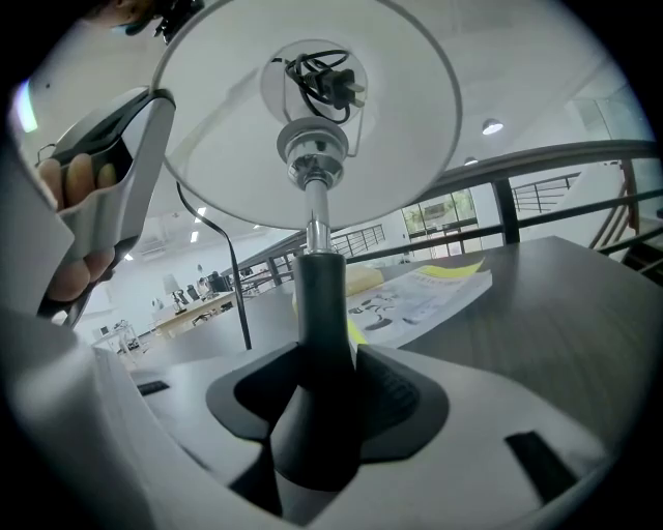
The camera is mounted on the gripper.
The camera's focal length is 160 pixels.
Estimate the camera's range to the yellow-edged printed sheet seen at (414, 294). (in mm)
Answer:
257
How far does the spot at (424, 280) lie from the point of view of this shot, in mm?
Answer:
297
Estimate the camera's range to the spot at (371, 320). (in mm)
Answer:
233
is the camera less than 100 millimeters away from the spot at (365, 295)
Answer:
no
